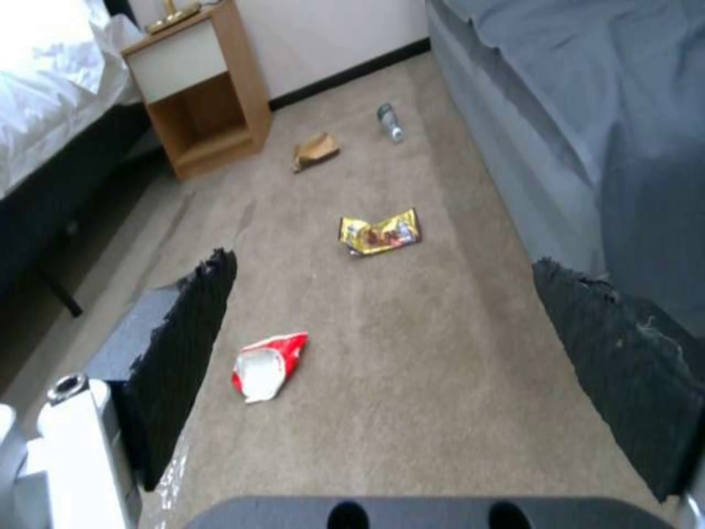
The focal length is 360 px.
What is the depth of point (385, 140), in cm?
125.2
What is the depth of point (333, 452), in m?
0.58
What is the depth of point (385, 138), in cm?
126.9
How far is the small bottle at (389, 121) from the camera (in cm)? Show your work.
Physical size ≈ 14.1 cm
Edge pixels: (382, 105), (398, 142)
Size in pixels = √((398 − 382)² + (142 − 105)²) = 40 px
Depth = focal length × physical size / size in pixels = 360 × 14.1 / 40 = 126.9 cm
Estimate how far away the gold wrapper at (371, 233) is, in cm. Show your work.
Physical size ≈ 19.6 cm
Edge pixels: (339, 238), (419, 227)
Size in pixels = √((419 − 339)² + (238 − 227)²) = 81 px
Depth = focal length × physical size / size in pixels = 360 × 19.6 / 81 = 87.1 cm
